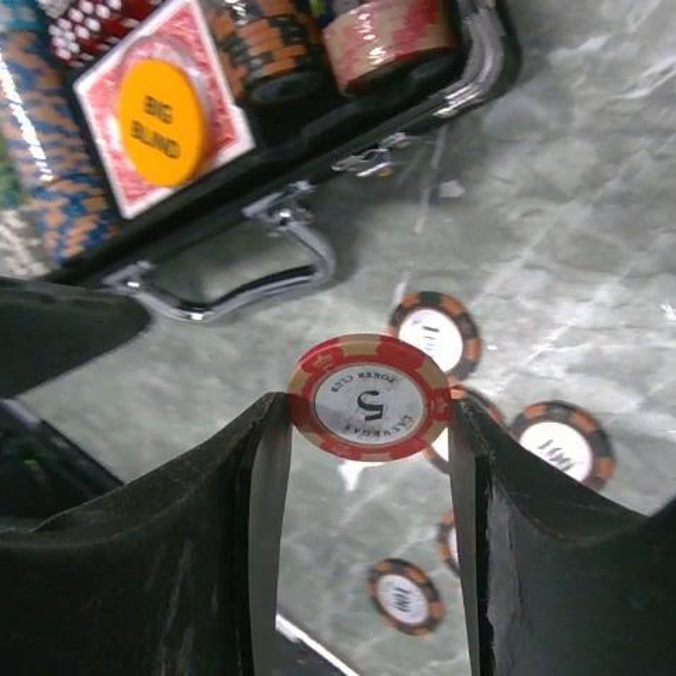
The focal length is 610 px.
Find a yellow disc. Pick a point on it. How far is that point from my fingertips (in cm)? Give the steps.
Where the fingertips would meet: at (371, 412), depth ≈ 14.9 cm
Yellow disc: at (162, 113), depth ≈ 23.9 cm
Forward = object depth - fingertip depth = 23.9 - 14.9 = 9.0 cm
Right of the fingertips ≈ -8.6 cm
Down from the fingertips ≈ -10.6 cm
Distance = √(forward² + right² + down²) = √(9.0² + (-8.6)² + (-10.6)²) = 16.3 cm
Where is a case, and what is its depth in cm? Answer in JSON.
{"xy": [258, 189], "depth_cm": 22.6}
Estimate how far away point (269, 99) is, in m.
0.215
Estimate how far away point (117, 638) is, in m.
0.057
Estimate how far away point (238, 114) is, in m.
0.234
